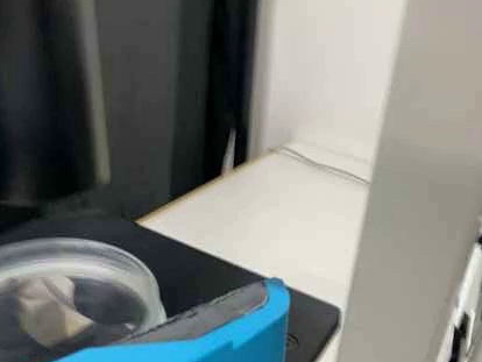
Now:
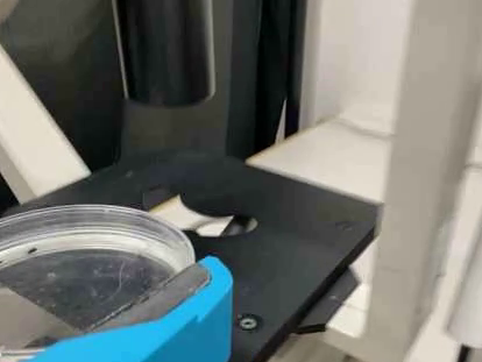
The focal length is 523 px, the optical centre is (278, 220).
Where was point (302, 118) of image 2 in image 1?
[252, 146]
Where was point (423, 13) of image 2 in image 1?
[408, 132]
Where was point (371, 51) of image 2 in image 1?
[326, 81]
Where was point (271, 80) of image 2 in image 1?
[220, 105]
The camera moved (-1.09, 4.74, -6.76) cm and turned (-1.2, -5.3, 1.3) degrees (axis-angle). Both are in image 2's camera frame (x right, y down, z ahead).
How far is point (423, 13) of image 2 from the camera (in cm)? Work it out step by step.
Same point in image 1: (408, 132)
Lens distortion: small
Without the rotation = (408, 132) rotated by (1.2, 5.3, -1.3) degrees = (459, 114)
Disparity in y = 114 − 13 = 101 px
Pixels from centre = 114 − 220 = -106 px
Depth = (focal length × move down − pixels from centre × move ahead) ÷ disparity = (523 × 4.74 − (-106) × (-6.76)) ÷ 101 = (2479.02 − 716.56) ÷ 101 = 1762.46 ÷ 101 = 17.5 cm
